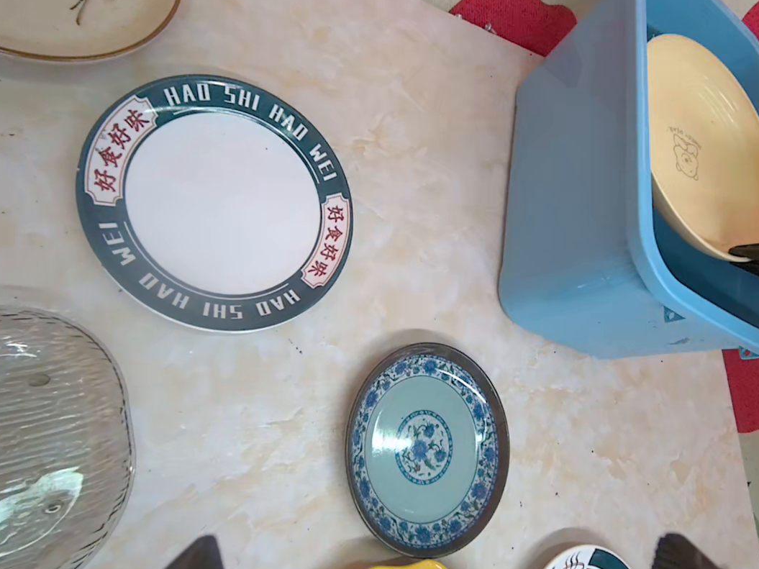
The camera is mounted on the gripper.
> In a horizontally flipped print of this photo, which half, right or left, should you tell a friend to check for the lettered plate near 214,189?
right
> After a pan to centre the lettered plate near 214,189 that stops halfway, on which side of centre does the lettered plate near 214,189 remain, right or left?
left
